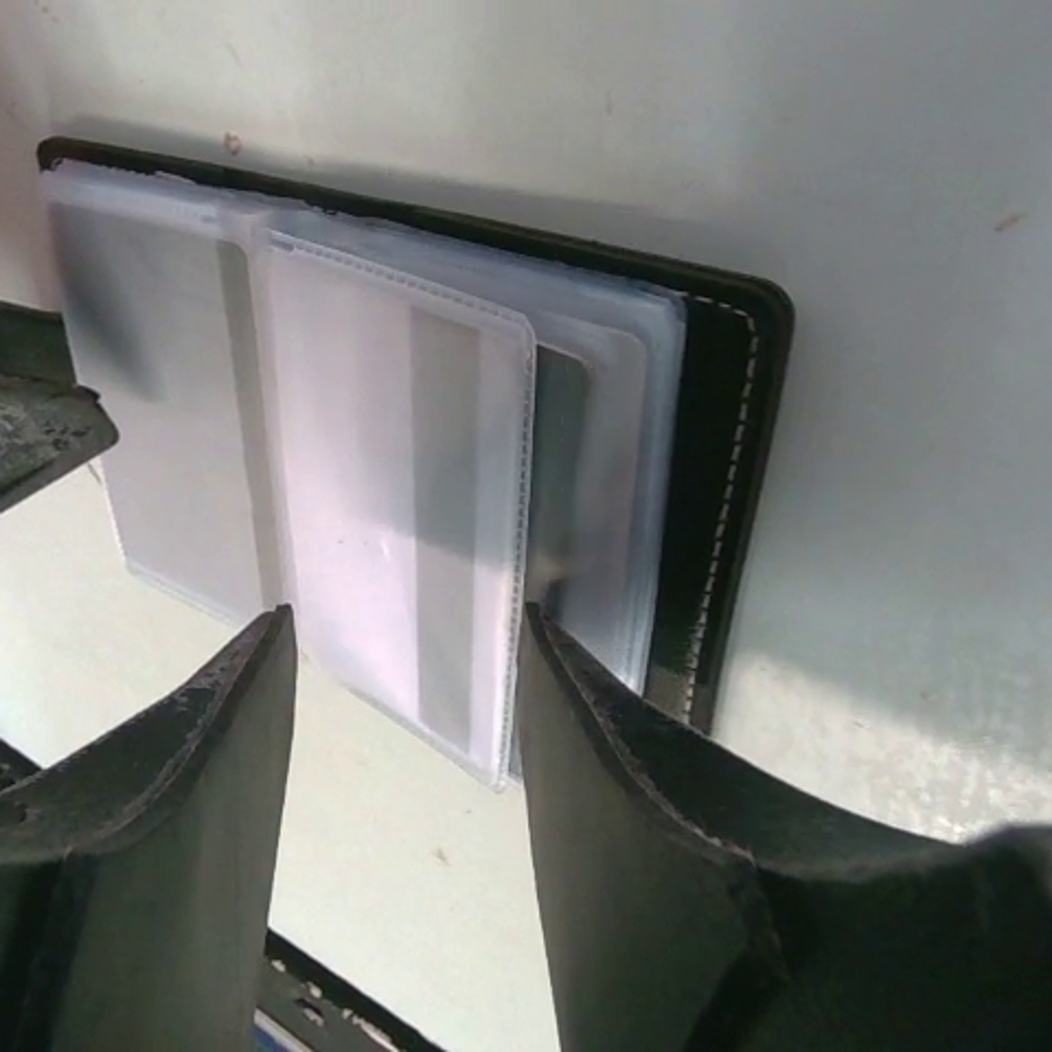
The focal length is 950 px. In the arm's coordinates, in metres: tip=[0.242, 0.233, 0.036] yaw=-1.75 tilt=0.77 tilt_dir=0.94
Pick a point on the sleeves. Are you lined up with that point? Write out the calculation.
Sleeves: pixel (443, 505)
Going straight down, the gripper lands at: (460, 591)
Error right in the picture ≈ -0.004 m
Error up in the picture ≈ 0.016 m
Picture right, in the arm's axes = (cos(yaw), sin(yaw)) = (cos(-1.75), sin(-1.75)) = (-0.178, -0.984)
Picture up, in the arm's axes = (-sin(yaw), cos(yaw)) = (0.984, -0.178)
Move = error right · picture right + error up · picture up = -0.004 · (-0.178, -0.984) + 0.016 · (0.984, -0.178) = (0.016, 0.001) m
Goal = tip + move = (0.242, 0.233) + (0.016, 0.001) = (0.258, 0.234) m
Distance to move = √(0.016² + 0.001²) = 0.016 m
Lined up (within 0.02 m)? 0.016 < 0.02, so yes
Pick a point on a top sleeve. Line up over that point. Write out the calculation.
Top sleeve: pixel (397, 470)
Going straight down, the gripper lands at: (460, 591)
Error right in the picture ≈ -0.013 m
Error up in the picture ≈ 0.018 m
Picture right, in the arm's axes = (cos(yaw), sin(yaw)) = (cos(-1.75), sin(-1.75)) = (-0.178, -0.984)
Picture up, in the arm's axes = (-sin(yaw), cos(yaw)) = (0.984, -0.178)
Move = error right · picture right + error up · picture up = -0.013 · (-0.178, -0.984) + 0.018 · (0.984, -0.178) = (0.020, 0.010) m
Goal = tip + move = (0.242, 0.233) + (0.020, 0.010) = (0.262, 0.243) m
Distance to move = √(0.020² + 0.010²) = 0.022 m
Lined up before the move (within 0.02 m)? 0.022 ≥ 0.02, so no
